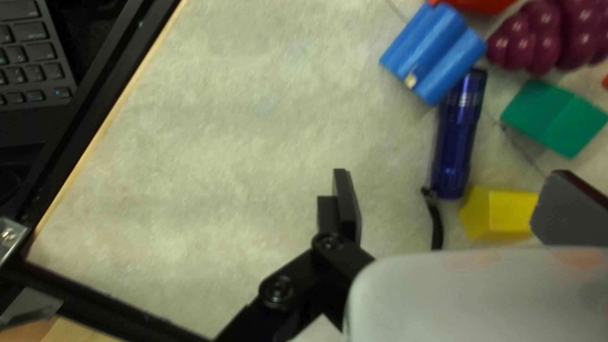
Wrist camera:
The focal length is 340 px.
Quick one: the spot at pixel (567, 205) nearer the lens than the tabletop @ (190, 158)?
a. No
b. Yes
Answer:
b
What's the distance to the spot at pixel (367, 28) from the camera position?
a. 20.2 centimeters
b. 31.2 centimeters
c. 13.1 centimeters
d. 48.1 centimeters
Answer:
a
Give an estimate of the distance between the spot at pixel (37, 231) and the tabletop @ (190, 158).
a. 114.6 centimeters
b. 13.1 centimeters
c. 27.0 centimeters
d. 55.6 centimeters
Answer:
b
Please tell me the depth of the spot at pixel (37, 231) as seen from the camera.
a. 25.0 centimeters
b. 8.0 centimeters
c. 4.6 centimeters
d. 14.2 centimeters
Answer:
a
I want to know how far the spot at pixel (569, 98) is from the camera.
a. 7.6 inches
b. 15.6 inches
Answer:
a
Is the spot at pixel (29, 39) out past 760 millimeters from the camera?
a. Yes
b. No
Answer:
b
